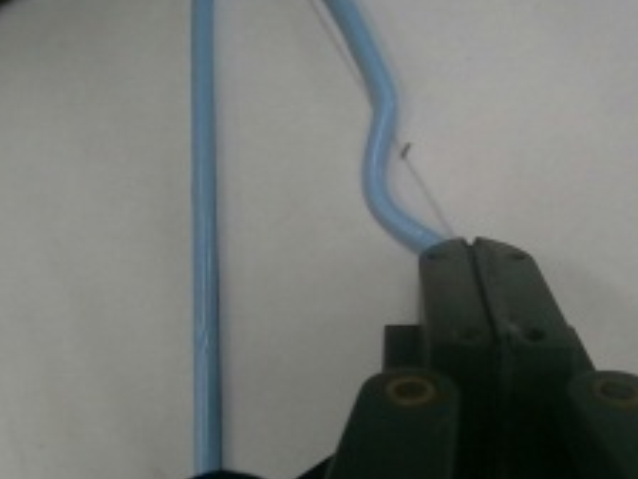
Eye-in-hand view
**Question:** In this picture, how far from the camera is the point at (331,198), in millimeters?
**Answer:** 121 mm.

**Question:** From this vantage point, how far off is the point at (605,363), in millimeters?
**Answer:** 99 mm.

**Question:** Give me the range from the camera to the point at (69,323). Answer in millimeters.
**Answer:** 129 mm.

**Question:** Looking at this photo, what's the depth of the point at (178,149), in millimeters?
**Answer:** 133 mm.

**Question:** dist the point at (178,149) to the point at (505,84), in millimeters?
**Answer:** 67 mm.

